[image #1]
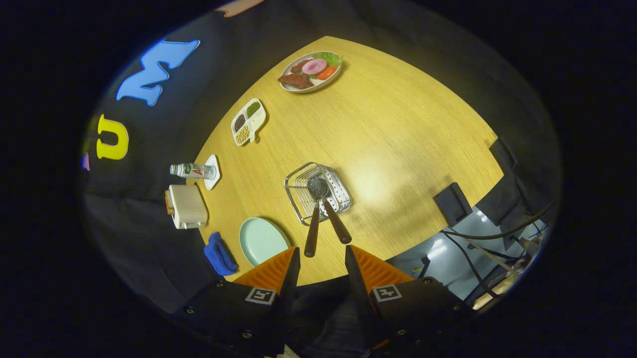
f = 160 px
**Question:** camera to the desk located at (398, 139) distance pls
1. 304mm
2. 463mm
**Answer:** 1. 304mm

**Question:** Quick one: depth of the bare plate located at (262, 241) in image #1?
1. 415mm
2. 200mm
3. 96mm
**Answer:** 1. 415mm

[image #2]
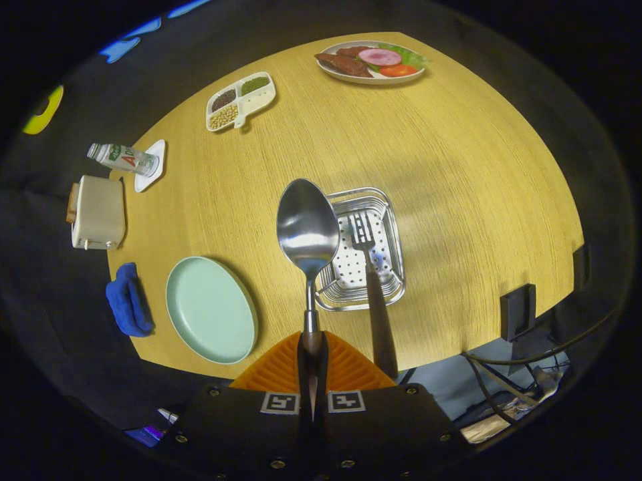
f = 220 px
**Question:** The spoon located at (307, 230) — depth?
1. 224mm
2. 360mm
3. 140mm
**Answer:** 3. 140mm

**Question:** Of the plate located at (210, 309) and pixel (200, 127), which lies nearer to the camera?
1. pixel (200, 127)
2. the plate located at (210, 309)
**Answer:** 2. the plate located at (210, 309)

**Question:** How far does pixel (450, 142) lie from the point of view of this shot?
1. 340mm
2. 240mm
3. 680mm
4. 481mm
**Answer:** 2. 240mm

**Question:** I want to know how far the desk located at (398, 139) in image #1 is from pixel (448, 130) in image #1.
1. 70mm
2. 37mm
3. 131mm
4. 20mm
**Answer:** 3. 131mm

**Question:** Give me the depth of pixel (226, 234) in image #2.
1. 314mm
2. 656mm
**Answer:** 1. 314mm

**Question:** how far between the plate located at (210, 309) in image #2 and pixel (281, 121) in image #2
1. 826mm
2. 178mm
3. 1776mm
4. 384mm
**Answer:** 4. 384mm

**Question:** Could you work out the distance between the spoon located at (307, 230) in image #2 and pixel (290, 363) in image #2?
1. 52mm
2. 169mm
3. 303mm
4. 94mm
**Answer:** 4. 94mm

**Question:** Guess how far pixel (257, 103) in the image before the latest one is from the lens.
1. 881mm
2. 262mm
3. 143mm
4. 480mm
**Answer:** 4. 480mm

